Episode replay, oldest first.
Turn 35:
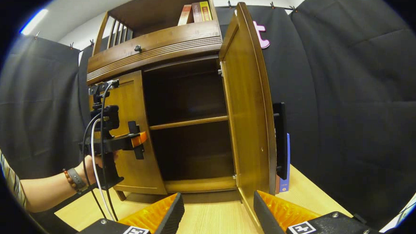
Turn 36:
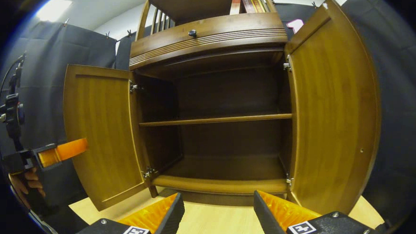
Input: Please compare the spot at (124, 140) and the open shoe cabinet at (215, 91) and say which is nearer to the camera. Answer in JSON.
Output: {"answer": "spot at (124, 140)"}
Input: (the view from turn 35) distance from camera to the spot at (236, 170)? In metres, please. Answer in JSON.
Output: {"answer_m": 0.441}
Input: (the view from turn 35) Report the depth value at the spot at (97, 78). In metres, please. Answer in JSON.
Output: {"answer_m": 0.484}
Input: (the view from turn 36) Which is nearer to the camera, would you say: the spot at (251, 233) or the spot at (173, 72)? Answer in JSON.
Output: {"answer": "spot at (251, 233)"}
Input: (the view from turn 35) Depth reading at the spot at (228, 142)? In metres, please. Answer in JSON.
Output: {"answer_m": 0.889}
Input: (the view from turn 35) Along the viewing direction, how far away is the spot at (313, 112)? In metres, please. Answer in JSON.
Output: {"answer_m": 0.876}
